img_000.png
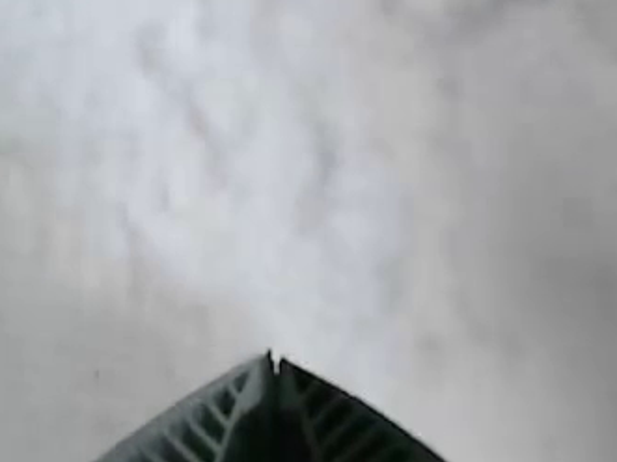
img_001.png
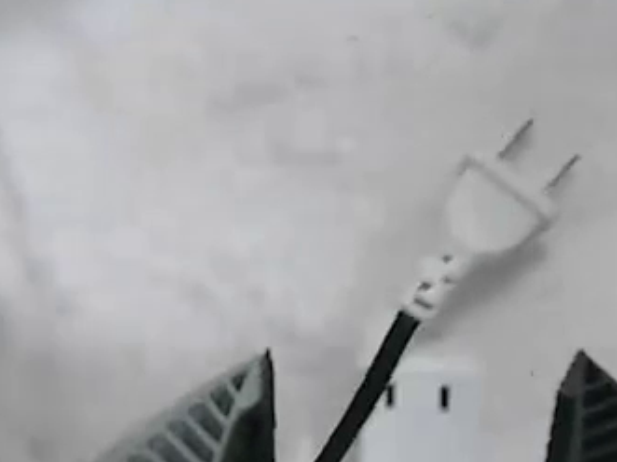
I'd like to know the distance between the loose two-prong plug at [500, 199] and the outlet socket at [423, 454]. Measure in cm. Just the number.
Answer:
7
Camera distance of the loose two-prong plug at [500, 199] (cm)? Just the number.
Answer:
20
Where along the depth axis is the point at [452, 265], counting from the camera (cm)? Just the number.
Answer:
20
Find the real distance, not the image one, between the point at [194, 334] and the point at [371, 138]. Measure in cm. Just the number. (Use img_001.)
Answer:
7
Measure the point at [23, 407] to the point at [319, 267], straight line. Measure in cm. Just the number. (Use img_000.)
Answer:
8
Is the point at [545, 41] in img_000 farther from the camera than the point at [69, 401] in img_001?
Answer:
No
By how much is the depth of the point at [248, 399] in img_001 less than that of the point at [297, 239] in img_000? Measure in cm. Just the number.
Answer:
7
